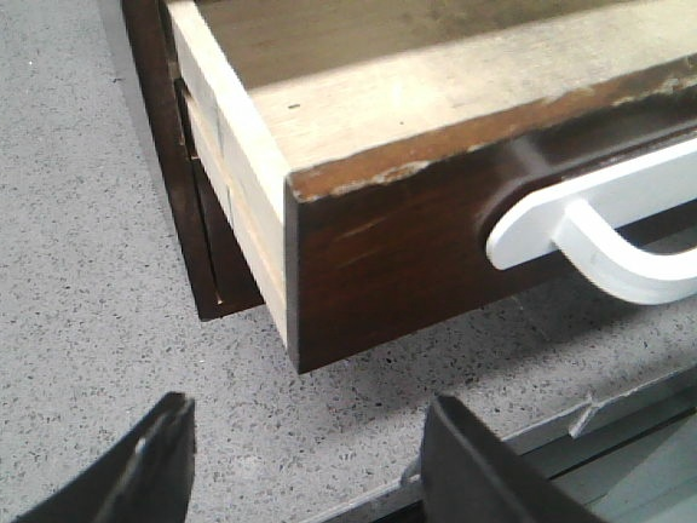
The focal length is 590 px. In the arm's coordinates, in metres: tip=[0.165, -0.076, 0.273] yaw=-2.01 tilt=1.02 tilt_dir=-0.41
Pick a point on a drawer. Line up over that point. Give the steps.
Drawer: pixel (407, 241)
Where the gripper would land: below the picture
Gap right in the picture ≈ 0.024 m
Gap up in the picture ≈ 0.052 m
Picture right, in the arm's axes = (cos(yaw), sin(yaw)) = (cos(-2.01), sin(-2.01)) = (-0.425, -0.905)
Picture up, in the arm's axes = (-sin(yaw), cos(yaw)) = (0.905, -0.425)
Move = gap right × picture right + gap up × picture up = 0.024 × (-0.425, -0.905) + 0.052 × (0.905, -0.425) = (0.037, -0.044) m
Goal = tip + move = (0.165, -0.076) + (0.037, -0.044) = (0.202, -0.120) m
Distance to move = √(0.037² + (-0.044)²) = 0.057 m
Lined up already (within 0.02 m)? 0.057 ≥ 0.02, so no
